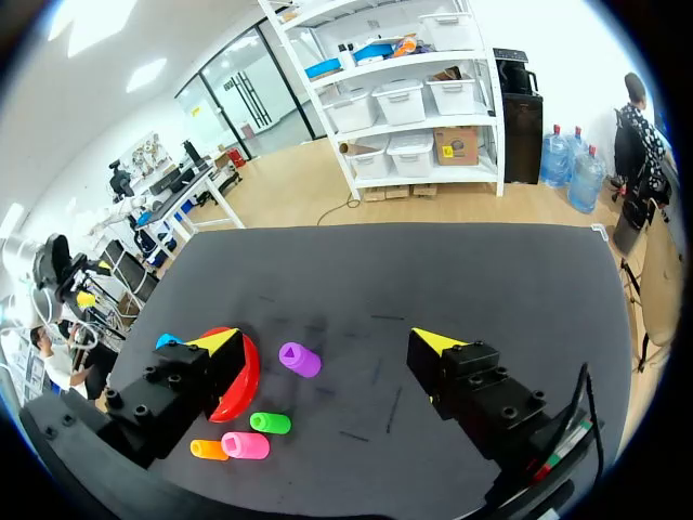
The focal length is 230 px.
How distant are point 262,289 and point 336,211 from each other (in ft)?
4.650

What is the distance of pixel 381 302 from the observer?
313mm

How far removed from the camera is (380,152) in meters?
1.395

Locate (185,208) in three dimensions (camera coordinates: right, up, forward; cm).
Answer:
(-263.4, 79.0, 342.4)

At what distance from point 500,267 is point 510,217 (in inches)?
45.65

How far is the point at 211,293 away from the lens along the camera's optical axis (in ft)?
1.563

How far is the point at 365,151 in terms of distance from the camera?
1.475 metres

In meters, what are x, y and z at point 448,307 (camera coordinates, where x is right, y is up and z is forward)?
(0.150, -0.071, 0.267)

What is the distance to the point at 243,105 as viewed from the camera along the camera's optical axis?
291.6 centimetres

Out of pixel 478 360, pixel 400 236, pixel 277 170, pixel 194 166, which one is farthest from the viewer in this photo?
pixel 277 170

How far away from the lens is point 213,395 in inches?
2.57

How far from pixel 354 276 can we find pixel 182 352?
311mm

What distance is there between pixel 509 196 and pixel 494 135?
40.8cm

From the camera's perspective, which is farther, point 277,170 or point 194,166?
point 277,170

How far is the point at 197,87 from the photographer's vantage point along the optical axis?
2.577m

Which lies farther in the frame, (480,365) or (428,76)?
(428,76)

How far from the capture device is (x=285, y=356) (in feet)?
0.823

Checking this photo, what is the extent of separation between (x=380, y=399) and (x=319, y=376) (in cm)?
8.6

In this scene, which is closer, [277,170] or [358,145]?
[358,145]

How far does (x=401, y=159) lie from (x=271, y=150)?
2907 mm

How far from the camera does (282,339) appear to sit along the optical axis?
1.082 ft

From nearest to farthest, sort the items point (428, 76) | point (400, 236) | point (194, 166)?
point (400, 236) < point (428, 76) < point (194, 166)

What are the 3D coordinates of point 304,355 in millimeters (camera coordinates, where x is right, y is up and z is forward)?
(-34, -122, 251)
